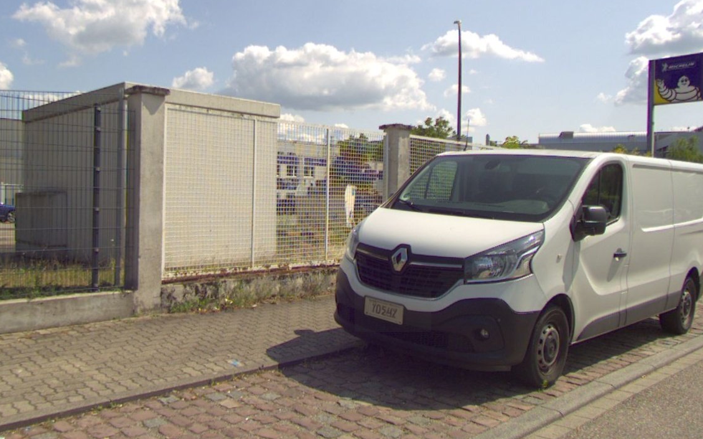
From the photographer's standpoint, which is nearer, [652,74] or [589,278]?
[589,278]

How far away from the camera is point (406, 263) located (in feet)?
17.1

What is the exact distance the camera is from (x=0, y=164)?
17.5 feet

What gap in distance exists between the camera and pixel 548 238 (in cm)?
500

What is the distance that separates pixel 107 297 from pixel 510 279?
3.83 meters

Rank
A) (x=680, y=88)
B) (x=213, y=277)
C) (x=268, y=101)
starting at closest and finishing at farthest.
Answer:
1. (x=213, y=277)
2. (x=268, y=101)
3. (x=680, y=88)

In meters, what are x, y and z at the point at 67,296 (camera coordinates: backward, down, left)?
(-5.73, 0.74, 2.78)

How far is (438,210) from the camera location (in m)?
5.77

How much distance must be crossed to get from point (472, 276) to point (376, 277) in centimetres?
86

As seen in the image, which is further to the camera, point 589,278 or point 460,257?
point 589,278

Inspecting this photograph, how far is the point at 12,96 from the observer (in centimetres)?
528

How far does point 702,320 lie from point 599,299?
380 cm

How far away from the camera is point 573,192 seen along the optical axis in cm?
545

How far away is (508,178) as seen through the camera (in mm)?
7315

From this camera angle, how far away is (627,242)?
612cm

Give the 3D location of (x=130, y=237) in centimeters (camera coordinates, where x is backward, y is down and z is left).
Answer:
(-649, 19, 241)

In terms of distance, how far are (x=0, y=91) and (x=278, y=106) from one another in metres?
5.31

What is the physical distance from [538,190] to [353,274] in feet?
8.20

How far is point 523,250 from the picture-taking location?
5.00m

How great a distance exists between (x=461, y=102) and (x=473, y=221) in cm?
1549

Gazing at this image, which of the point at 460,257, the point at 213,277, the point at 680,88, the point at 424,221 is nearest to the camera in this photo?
the point at 460,257

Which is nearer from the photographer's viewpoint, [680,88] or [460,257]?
[460,257]

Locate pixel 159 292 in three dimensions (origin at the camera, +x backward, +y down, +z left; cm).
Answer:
(-657, 78, 210)
